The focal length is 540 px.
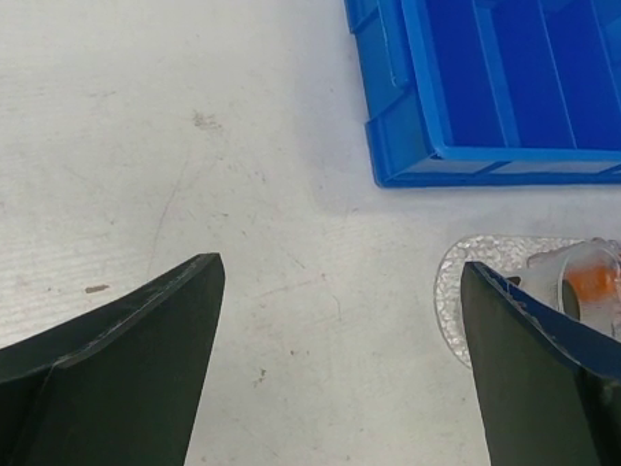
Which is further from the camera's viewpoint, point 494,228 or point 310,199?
point 494,228

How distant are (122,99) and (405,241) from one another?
0.226 m

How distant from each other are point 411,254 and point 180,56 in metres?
0.224

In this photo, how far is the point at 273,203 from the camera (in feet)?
1.254

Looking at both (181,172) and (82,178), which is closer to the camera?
(82,178)

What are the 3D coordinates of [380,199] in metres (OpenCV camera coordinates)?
(0.055, -0.026, 0.420)

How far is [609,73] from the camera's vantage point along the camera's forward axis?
48.6 cm

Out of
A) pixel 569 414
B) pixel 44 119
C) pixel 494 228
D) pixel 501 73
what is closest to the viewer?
pixel 569 414

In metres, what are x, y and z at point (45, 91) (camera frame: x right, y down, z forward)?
(-0.160, -0.086, 0.336)

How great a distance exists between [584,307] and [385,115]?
20.6cm

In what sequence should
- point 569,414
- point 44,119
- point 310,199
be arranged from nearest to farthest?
point 569,414
point 44,119
point 310,199

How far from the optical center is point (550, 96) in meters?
0.456

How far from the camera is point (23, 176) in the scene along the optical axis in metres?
0.321

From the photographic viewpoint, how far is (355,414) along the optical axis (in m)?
0.374

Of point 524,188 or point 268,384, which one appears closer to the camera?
point 268,384

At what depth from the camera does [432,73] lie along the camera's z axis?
1.528ft

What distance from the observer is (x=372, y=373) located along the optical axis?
386 mm

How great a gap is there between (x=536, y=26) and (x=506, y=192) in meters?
0.153

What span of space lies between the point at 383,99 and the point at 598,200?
28.3 centimetres

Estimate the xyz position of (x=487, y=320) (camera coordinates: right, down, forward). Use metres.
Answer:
(0.039, 0.019, 0.116)

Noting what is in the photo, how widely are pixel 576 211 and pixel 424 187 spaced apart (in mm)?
186

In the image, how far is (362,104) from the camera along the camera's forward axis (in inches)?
17.03

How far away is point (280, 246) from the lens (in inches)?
14.85
